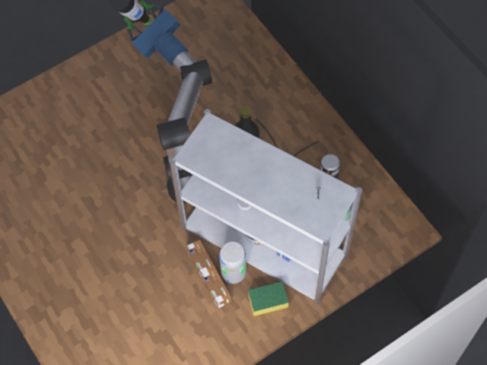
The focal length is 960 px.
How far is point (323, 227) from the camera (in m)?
2.326
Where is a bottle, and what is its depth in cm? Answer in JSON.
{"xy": [132, 10], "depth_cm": 273.1}
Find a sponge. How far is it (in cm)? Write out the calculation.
Pixel: (268, 298)
Edges: (251, 303), (285, 294)
Span in the image = √((285 - 251)² + (303 - 294)²) = 35 px
Physical span ≈ 9.9 cm
Distance = focal length · physical span / span in the image = 960 · 9.9 / 35 = 271.5 cm
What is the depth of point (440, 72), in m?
2.515
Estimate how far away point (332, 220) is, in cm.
233.3
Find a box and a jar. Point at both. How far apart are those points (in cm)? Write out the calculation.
Box: pixel (209, 274), depth ≈ 267.8 cm
Jar: pixel (233, 262), depth ≈ 257.5 cm
Gap across the image ≈ 7.8 cm
Depth gap = 267.8 - 257.5 = 10.3 cm
Straight-line distance = √(gap across the image² + depth gap²) = √(7.8² + 10.3²) = 12.9 cm
